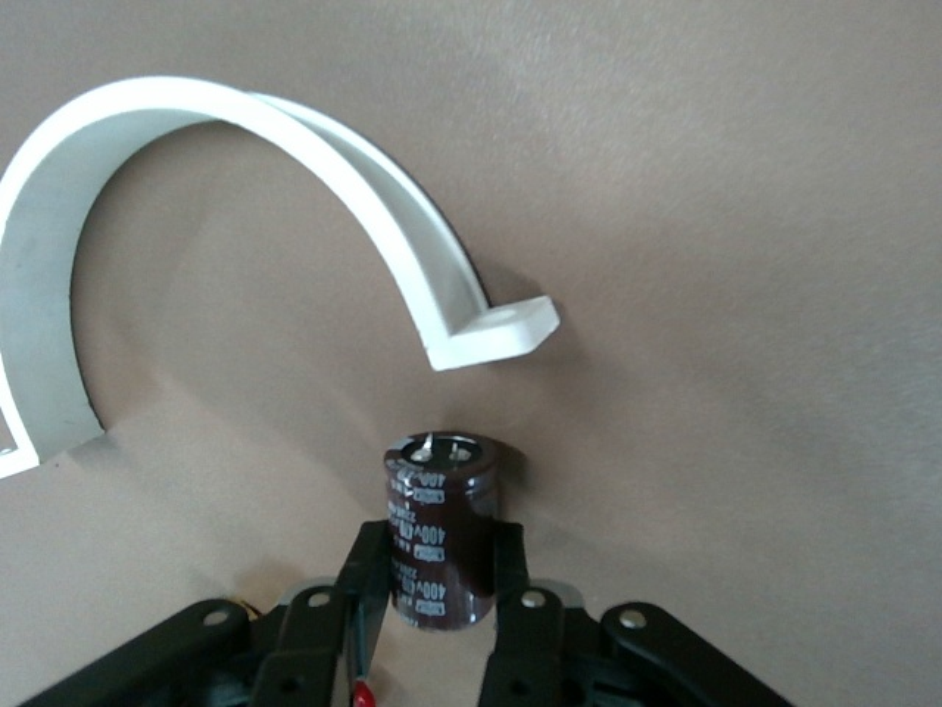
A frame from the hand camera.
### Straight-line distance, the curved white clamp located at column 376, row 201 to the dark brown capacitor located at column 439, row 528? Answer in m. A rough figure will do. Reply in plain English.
The Euclidean distance from the curved white clamp located at column 376, row 201 to the dark brown capacitor located at column 439, row 528 measures 0.08 m.

